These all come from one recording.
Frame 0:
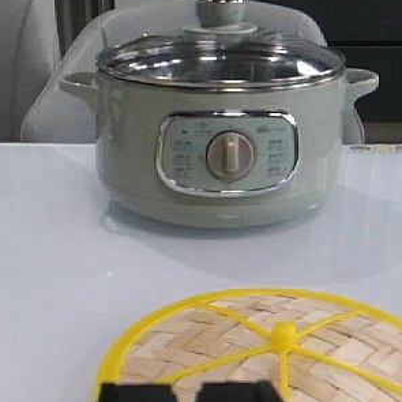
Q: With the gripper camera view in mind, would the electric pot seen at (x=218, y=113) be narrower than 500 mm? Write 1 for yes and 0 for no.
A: 1
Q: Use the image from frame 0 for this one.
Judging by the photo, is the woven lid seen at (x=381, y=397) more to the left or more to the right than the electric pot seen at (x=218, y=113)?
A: right
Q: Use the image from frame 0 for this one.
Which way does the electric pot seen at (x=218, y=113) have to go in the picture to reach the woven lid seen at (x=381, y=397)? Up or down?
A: down
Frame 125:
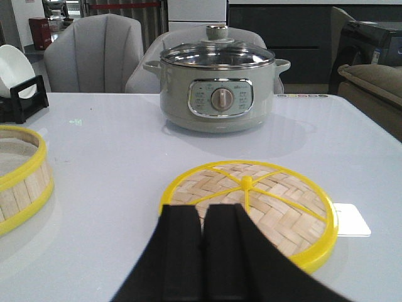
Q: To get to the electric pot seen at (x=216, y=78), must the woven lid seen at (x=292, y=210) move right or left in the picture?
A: left
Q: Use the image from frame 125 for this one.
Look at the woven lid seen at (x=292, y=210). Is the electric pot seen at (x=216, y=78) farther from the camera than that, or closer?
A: farther
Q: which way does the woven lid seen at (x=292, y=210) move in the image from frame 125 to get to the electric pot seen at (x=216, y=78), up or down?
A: up
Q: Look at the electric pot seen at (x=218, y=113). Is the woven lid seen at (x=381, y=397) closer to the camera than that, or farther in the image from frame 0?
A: closer
